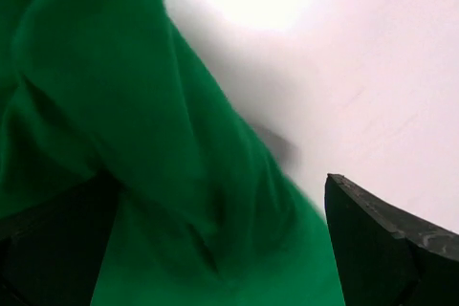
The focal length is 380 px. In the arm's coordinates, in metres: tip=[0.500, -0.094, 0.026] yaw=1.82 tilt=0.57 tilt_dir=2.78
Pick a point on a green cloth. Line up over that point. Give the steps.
Green cloth: at (68, 77)
Spot straight below the gripper: (218, 181)
Gap right in the image ≈ -0.048 m
Gap up in the image ≈ 0.046 m
Image right, in the arm's axes = (cos(yaw), sin(yaw)) = (cos(1.82), sin(1.82)) = (-0.247, 0.969)
Image up, in the arm's axes = (-sin(yaw), cos(yaw)) = (-0.969, -0.247)
Move = gap right · image right + gap up · image up = -0.048 · (-0.247, 0.969) + 0.046 · (-0.969, -0.247) = (-0.033, -0.058) m
Goal = tip + move = (0.500, -0.094) + (-0.033, -0.058) = (0.467, -0.152) m
Length of the move = √((-0.033)² + (-0.058)²) = 0.067 m
Lined up already (within 0.02 m)? 0.067 ≥ 0.02, so no
